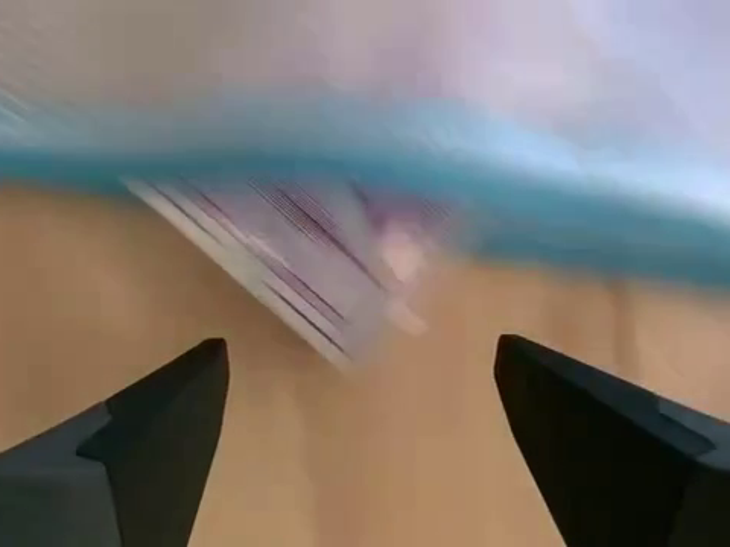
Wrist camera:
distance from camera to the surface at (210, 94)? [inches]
It's roughly 5 inches from the lens.

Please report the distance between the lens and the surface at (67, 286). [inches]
Roughly 5 inches from the viewpoint.

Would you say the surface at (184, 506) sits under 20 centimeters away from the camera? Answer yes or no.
yes

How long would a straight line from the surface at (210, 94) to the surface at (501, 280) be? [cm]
I get 9 centimeters.

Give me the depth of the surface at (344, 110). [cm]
About 13 centimeters from the camera.

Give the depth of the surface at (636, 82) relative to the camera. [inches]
About 5 inches from the camera.

